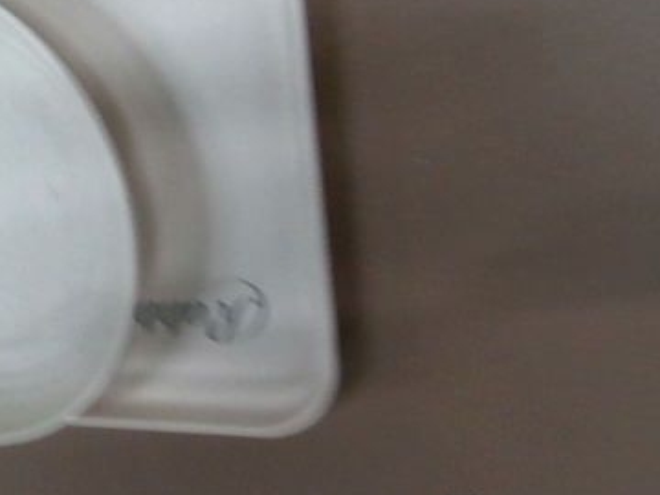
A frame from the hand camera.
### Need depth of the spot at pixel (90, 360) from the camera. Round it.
30 centimetres.

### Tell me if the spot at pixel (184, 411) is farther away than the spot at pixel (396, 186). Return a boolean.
True

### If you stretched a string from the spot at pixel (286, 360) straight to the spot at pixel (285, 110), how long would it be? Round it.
10 centimetres.

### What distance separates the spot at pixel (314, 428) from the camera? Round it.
29 centimetres.

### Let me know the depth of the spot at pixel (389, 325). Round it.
27 centimetres.

